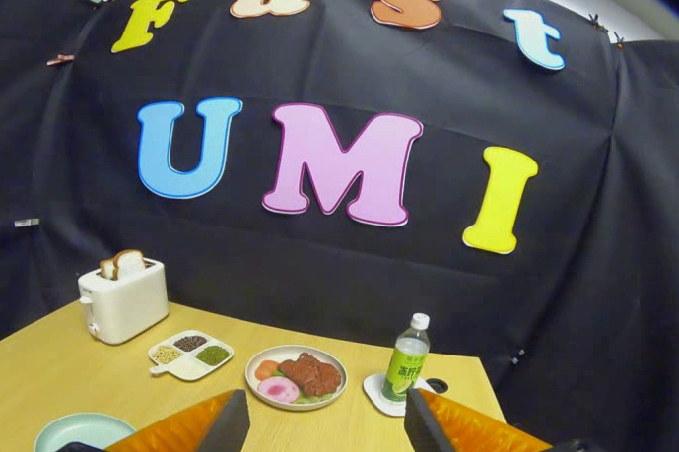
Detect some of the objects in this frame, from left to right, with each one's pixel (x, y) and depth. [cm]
white toaster: [115, 311]; 59.5 cm
bread slice: [131, 262]; 67.0 cm
blue letter: [156, 171]; 77.6 cm
white divided dish: [185, 367]; 58.3 cm
brown meat: [313, 377]; 58.7 cm
pink letter: [377, 158]; 72.5 cm
green labelled bottle: [410, 352]; 51.6 cm

